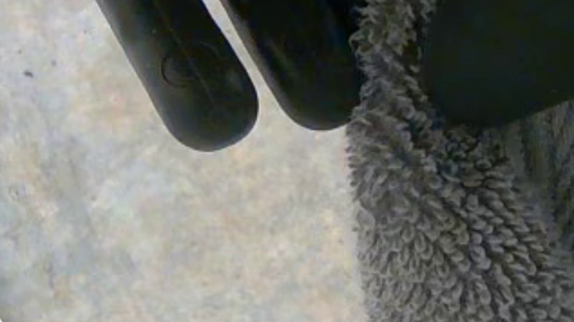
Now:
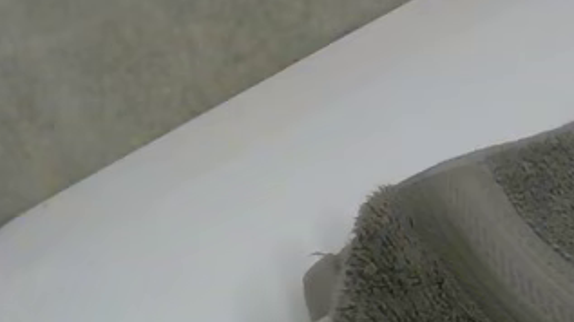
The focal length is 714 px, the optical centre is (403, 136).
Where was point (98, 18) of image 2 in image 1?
out of view
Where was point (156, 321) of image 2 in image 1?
out of view
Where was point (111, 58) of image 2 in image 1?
out of view
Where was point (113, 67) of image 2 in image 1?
out of view
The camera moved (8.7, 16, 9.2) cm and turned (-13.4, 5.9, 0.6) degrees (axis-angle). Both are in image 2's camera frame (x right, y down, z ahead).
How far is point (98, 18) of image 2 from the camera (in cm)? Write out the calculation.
In image 1: out of view, so can't triangulate
Estimated depth ≈ 61.8 cm
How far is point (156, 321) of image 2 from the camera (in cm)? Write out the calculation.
In image 1: out of view, so can't triangulate
Estimated depth ≈ 37.9 cm
